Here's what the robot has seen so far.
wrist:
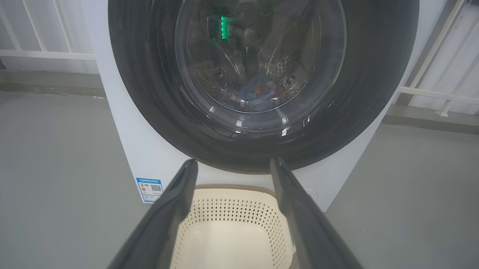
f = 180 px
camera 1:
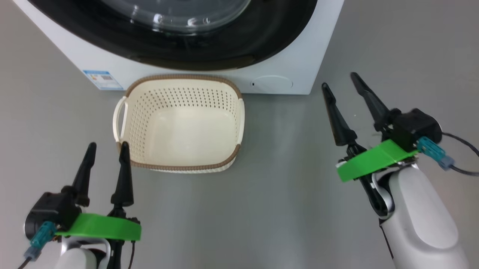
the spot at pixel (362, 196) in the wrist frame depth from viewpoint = 673 millimetres
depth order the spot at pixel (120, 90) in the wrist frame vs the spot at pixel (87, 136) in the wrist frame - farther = the spot at pixel (87, 136) in the wrist frame
